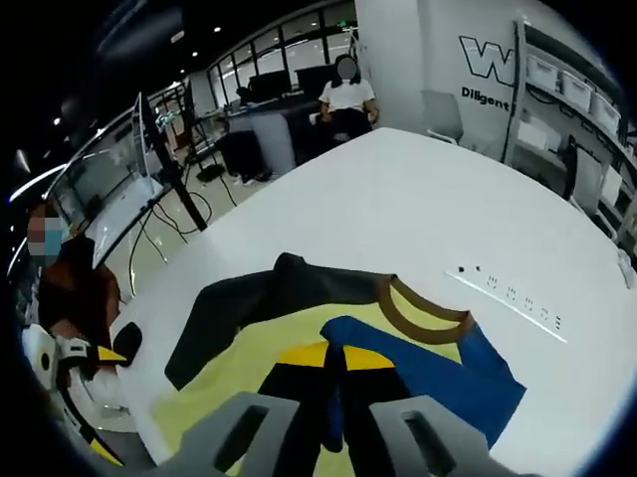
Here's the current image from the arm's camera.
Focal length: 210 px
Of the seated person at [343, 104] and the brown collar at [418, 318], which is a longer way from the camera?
The seated person.
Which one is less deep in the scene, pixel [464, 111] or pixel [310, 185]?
Pixel [310, 185].
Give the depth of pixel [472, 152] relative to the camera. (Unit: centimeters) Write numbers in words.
Fifty-nine centimetres.
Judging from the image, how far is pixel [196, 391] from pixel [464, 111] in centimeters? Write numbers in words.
Two hundred sixty-three centimetres.
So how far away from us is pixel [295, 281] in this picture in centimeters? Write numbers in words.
Twenty-nine centimetres.
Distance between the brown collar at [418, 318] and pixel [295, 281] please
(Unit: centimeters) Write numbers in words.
Seventeen centimetres.
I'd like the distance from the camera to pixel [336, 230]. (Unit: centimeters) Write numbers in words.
Thirty-seven centimetres.
